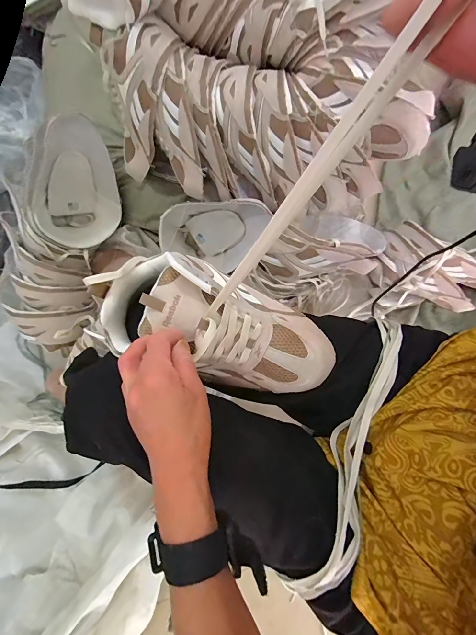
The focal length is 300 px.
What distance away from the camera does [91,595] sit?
1.655ft

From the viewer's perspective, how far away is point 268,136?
0.465m

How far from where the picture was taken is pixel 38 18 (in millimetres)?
695

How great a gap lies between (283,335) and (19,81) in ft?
2.745

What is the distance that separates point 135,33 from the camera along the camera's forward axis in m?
0.416

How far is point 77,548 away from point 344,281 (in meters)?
0.758

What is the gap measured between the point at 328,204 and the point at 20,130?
27.79 inches

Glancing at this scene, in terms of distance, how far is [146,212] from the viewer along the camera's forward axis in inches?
26.26

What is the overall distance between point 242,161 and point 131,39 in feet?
0.707

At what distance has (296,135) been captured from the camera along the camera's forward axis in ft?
1.532

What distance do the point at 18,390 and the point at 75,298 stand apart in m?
0.245

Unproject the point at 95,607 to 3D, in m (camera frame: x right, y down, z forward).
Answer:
(-0.234, 0.476, 0.496)

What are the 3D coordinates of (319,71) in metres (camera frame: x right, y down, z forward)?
(0.117, -0.353, 0.433)

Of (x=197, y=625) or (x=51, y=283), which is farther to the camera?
(x=51, y=283)

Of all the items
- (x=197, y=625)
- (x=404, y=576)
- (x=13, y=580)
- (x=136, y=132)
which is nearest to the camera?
(x=197, y=625)

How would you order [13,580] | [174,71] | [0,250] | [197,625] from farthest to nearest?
[0,250]
[13,580]
[174,71]
[197,625]

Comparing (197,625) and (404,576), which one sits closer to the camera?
(197,625)

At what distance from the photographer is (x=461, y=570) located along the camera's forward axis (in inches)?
9.20

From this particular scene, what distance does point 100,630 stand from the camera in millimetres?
491

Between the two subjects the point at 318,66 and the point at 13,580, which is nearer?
the point at 318,66

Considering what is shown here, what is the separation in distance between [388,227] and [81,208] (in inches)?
28.20

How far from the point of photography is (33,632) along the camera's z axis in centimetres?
57.8

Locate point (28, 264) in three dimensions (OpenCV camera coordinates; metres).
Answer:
(-0.400, -0.102, 0.578)
